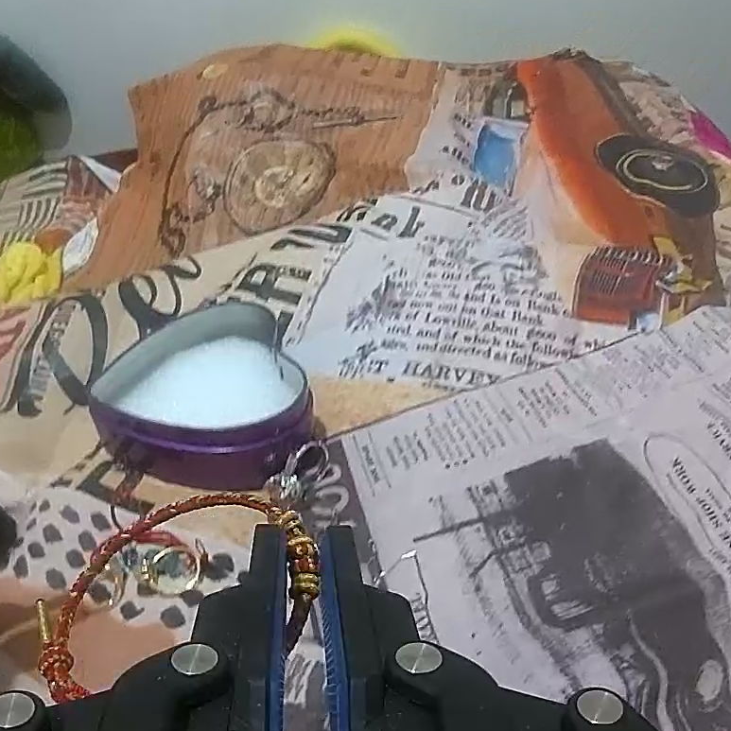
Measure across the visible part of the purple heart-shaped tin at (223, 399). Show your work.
Real size ≈ 9.0 cm
Endpoints: (119, 458), (295, 360)
Size in pixels = √((295 - 119)² + (458 - 360)²) = 201 px
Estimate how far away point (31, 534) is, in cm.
23.0
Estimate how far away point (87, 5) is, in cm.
129.5
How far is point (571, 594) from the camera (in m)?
0.174
